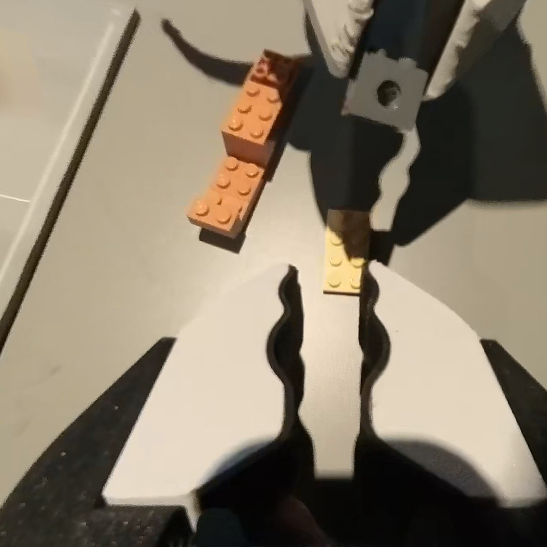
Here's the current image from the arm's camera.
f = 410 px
How much farther than the surface at column 440, row 17 is the surface at column 43, row 373 from the camera? (Unit: mm)

58

Is the surface at column 208, row 28 nearer to the camera than the surface at column 105, row 330, or the other way round?

surface at column 105, row 330

Give me the range from the camera to the surface at column 537, row 475. (Unit: mm)

58

What's nearer the camera in this picture, the surface at column 113, row 304 or the surface at column 101, row 412?

surface at column 101, row 412

Work out how far the surface at column 440, row 17 is from the surface at column 105, row 330. (Unit: mm)

138

Estimate the distance that separates the surface at column 113, row 304 and the surface at column 208, row 28. (Unit: mm)

125

